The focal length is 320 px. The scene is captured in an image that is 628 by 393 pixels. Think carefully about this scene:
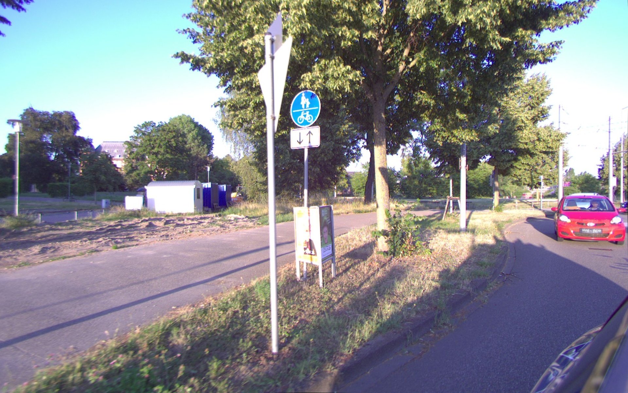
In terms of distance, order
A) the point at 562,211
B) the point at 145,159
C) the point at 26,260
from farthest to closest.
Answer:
the point at 145,159
the point at 562,211
the point at 26,260

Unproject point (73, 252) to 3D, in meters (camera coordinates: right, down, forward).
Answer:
(-5.53, 1.35, 7.61)

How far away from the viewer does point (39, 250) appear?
7.50 metres

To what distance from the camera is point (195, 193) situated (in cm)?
2477

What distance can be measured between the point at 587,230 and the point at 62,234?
1616 centimetres

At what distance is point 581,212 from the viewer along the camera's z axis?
391 inches

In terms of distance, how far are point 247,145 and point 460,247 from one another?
63.1ft

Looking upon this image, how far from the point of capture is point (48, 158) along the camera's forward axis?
6228 centimetres

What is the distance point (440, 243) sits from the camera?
888 cm

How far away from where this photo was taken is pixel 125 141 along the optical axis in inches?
2631

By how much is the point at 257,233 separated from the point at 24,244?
6288 millimetres

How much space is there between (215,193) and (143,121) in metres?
47.2

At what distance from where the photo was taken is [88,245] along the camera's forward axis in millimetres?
8331

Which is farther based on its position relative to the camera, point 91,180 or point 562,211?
point 91,180

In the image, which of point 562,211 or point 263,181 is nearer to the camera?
point 562,211

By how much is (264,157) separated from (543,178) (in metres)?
37.0

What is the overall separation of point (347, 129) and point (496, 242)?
12.4m

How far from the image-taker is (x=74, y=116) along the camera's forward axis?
6522cm

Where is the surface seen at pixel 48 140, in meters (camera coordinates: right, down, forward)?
(-50.56, -9.79, 62.84)

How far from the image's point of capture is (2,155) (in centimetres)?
5711

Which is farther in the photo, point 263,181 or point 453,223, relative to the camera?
point 263,181

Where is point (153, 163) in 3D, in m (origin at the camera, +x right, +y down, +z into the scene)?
(-34.70, -6.31, 71.91)

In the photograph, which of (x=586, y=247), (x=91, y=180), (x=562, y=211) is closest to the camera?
(x=586, y=247)
